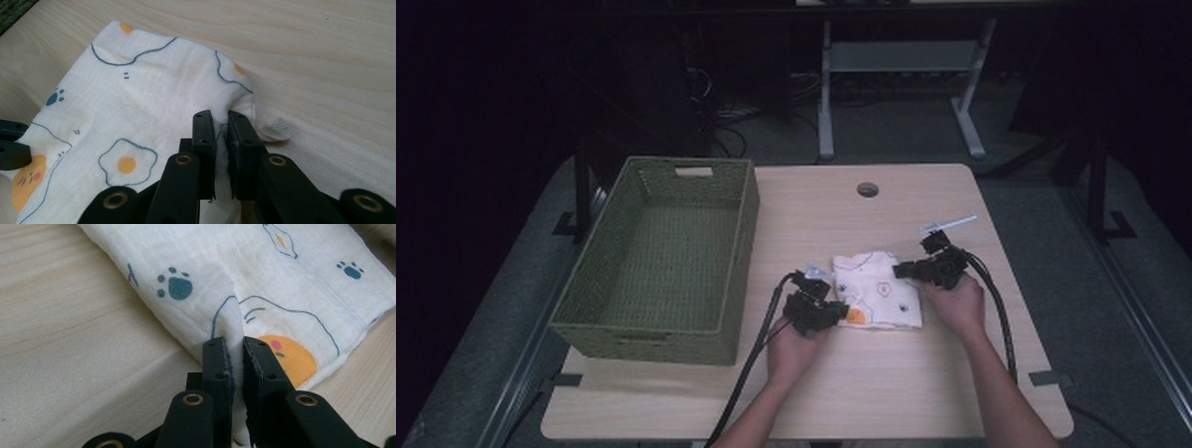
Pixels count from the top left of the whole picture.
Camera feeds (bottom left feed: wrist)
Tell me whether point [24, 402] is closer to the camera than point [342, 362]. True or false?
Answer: true
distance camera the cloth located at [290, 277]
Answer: 0.129 m
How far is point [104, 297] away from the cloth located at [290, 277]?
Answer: 0.091 m
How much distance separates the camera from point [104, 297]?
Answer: 0.118 m
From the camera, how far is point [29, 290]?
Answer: 0.111 m
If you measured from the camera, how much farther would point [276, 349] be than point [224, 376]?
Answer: 0.029 m
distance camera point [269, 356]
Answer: 0.081 m
